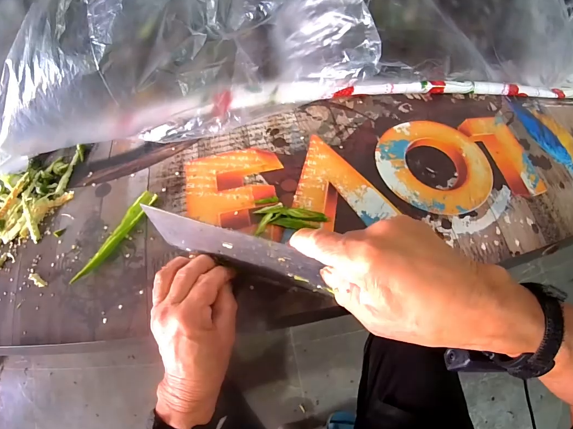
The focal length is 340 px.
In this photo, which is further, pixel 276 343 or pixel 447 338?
pixel 276 343

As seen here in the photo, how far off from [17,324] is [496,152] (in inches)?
25.23

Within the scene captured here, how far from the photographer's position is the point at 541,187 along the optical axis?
35.0 cm

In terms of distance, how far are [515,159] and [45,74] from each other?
558 millimetres

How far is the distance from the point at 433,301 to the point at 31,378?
4.642ft

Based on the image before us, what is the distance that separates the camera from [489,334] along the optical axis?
0.16 metres

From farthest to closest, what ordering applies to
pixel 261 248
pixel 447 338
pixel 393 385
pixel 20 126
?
pixel 393 385, pixel 20 126, pixel 261 248, pixel 447 338

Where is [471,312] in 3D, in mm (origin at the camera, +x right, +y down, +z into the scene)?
(102, 51, 159)

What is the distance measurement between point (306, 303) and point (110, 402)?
0.97 m

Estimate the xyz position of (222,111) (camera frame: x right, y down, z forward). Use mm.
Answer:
(-73, -122, 377)

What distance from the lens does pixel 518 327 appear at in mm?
152

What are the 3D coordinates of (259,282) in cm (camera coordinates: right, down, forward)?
(-2.5, 6.3, 30.7)

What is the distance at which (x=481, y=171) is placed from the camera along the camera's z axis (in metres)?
0.37

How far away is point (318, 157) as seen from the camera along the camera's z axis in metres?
0.38

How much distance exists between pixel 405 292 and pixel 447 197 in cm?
22.2

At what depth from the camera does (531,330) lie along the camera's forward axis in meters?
0.15

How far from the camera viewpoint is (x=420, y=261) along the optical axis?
0.17 meters

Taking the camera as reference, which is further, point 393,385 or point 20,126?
point 393,385

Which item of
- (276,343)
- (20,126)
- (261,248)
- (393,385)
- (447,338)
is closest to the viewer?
(447,338)

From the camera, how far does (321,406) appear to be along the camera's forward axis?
2.834 feet

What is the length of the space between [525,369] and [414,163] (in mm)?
263

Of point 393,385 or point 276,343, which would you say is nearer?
point 393,385

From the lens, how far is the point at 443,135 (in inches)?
15.52
